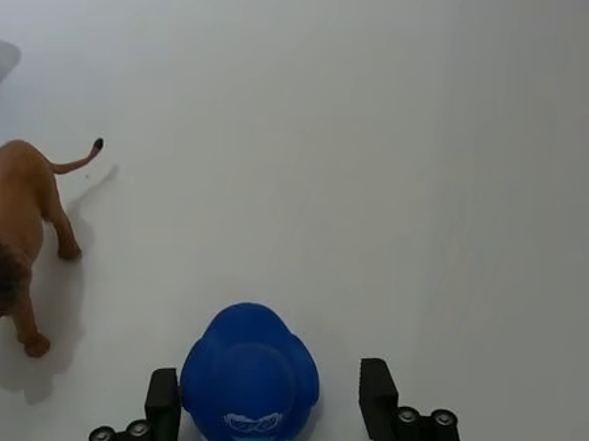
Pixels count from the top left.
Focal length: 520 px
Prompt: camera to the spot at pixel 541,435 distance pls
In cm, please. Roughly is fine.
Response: 19 centimeters.

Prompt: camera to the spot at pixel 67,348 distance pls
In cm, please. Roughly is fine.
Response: 19 centimeters.

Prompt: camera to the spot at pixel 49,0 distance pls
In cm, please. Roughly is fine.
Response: 33 centimeters.

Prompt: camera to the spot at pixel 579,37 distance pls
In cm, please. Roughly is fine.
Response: 35 centimeters.

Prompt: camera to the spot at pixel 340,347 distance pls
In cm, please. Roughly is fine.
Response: 20 centimeters.

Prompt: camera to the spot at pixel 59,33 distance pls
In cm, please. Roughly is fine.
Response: 31 centimeters.

